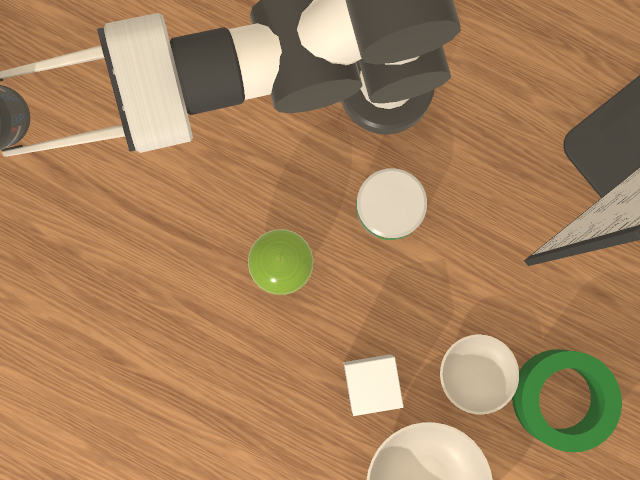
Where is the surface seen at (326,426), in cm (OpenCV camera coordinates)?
(0.8, 22.6, 95.1)

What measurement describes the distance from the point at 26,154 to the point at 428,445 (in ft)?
2.012

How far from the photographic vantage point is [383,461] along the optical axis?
0.930 meters

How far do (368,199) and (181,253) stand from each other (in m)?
0.241

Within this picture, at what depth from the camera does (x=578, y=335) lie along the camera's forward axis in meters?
0.961

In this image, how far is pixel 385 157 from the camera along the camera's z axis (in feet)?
3.222

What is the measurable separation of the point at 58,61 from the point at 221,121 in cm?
29.5

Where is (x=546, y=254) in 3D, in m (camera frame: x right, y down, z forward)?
(0.231, 0.015, 0.798)

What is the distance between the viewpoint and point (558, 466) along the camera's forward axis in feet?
3.104

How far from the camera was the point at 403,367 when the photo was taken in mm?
957

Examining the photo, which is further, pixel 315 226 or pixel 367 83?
pixel 315 226

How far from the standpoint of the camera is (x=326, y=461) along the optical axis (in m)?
0.947

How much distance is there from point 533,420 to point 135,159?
574 millimetres

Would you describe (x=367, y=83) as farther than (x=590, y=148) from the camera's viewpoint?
No

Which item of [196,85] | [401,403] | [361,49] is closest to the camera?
[361,49]

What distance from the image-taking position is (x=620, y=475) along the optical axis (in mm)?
945

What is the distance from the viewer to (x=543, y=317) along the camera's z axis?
3.159ft
